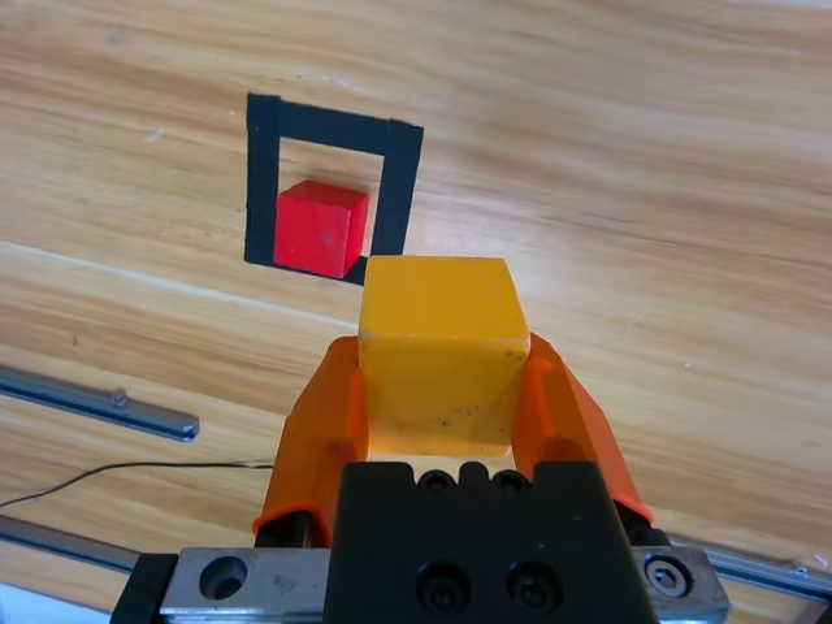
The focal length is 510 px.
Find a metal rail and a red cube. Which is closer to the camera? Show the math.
Metal rail: at (98, 402), depth: about 39.6 cm
Red cube: at (321, 228), depth: about 27.1 cm
Comparison: 27.1 < 39.6
Answer: red cube
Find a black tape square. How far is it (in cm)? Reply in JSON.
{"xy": [397, 182], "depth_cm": 29.4}
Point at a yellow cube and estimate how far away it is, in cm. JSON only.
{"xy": [441, 352], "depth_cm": 12.4}
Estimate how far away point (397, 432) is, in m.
0.140
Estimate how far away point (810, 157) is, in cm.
25.4
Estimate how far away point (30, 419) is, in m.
0.435
